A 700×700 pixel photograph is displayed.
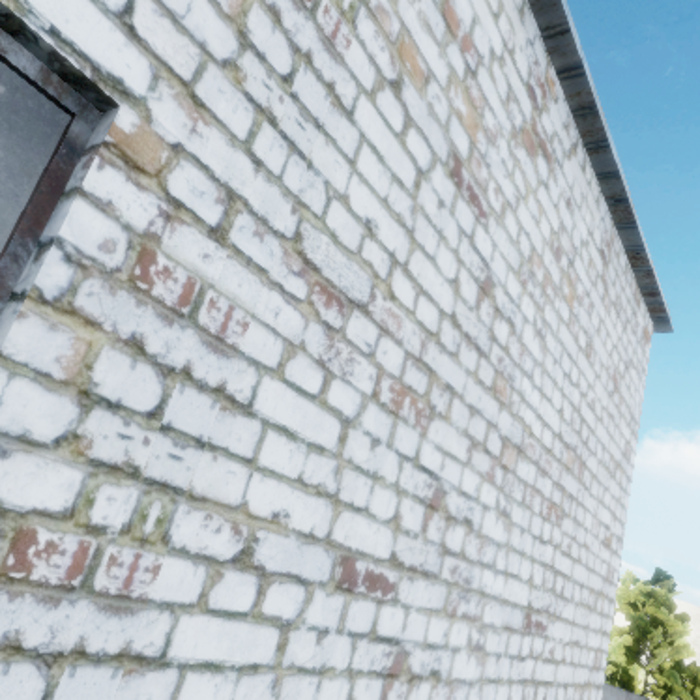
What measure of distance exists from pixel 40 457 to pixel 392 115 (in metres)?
3.20

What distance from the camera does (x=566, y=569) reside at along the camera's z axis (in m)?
7.80

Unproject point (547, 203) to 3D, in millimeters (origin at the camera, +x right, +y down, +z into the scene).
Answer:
(2180, -1630, 6756)

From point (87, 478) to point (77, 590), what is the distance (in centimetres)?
47

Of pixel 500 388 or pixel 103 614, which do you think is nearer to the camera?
pixel 103 614

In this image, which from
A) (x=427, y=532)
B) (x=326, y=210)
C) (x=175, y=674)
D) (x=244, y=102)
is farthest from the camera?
(x=427, y=532)

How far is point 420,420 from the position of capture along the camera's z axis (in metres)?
4.70

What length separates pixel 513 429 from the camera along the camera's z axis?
622 cm

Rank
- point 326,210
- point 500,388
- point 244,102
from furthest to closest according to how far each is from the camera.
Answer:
point 500,388, point 326,210, point 244,102

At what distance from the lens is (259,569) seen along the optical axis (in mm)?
3333

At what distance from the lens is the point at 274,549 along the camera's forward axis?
3.42 m

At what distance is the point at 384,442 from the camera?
14.1ft

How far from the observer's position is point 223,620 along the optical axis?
3134 mm

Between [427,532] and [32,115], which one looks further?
[427,532]

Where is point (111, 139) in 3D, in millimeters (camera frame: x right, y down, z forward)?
(-1024, -900, 2523)

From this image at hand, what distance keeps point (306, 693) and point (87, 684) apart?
1616 mm

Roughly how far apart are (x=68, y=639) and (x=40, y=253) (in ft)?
5.24

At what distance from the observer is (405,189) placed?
4.40m

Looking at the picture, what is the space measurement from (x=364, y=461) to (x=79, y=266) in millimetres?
2349

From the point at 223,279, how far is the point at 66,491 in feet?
4.09

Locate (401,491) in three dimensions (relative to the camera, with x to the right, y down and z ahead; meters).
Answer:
(0.38, 1.06, 4.51)

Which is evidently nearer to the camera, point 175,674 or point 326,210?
point 175,674

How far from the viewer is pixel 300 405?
11.7 feet
